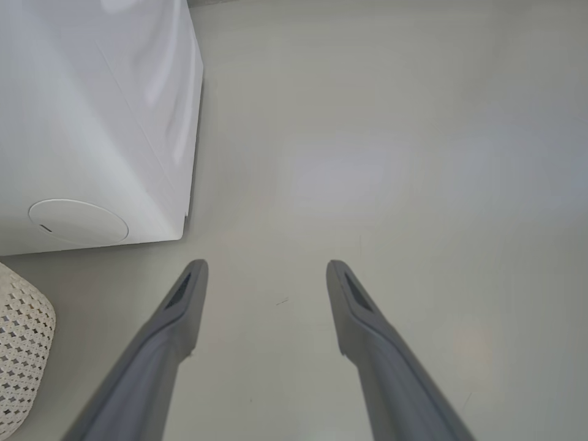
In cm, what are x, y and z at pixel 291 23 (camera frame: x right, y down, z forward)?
(-0.6, -46.5, 71.3)

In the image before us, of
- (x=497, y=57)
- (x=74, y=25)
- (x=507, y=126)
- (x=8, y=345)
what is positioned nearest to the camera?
(x=74, y=25)

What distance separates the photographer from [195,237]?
40.1 centimetres

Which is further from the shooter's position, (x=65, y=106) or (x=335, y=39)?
(x=335, y=39)

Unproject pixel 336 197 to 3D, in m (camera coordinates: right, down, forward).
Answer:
(0.057, -0.032, 0.431)

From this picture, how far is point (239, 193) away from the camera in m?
0.440

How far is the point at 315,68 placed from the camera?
604 millimetres

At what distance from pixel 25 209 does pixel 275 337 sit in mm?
301

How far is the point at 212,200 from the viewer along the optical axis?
43.3 centimetres

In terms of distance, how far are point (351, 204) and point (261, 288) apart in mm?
166

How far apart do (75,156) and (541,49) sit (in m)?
0.791

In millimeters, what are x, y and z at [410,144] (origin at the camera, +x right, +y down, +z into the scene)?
(173, -115, 480)

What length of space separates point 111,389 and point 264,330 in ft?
0.979

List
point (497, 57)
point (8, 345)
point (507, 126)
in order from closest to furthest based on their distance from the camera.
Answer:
point (8, 345) → point (507, 126) → point (497, 57)

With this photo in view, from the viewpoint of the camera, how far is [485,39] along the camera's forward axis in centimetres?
63.2

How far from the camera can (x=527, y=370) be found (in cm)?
31.4

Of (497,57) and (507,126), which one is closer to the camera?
(507,126)

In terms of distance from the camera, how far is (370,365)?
0.072 m

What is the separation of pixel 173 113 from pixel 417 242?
1.137 ft

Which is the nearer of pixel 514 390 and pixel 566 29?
pixel 514 390

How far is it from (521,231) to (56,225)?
21.67 inches

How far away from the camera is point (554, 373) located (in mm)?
312

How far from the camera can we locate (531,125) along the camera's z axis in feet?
1.615
